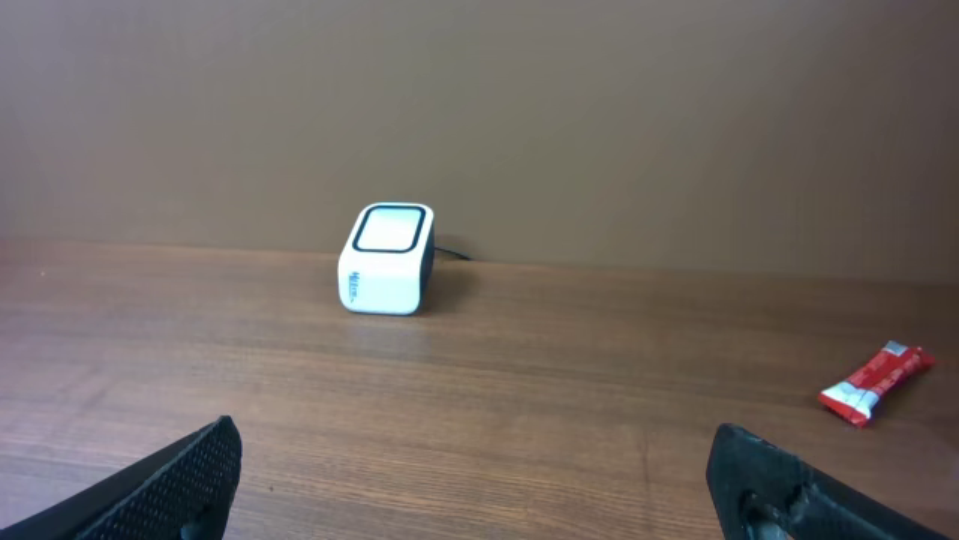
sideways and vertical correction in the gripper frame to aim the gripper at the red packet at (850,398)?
Move 29 cm to the right and 17 cm down.
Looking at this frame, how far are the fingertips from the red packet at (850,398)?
It measures 41 cm.
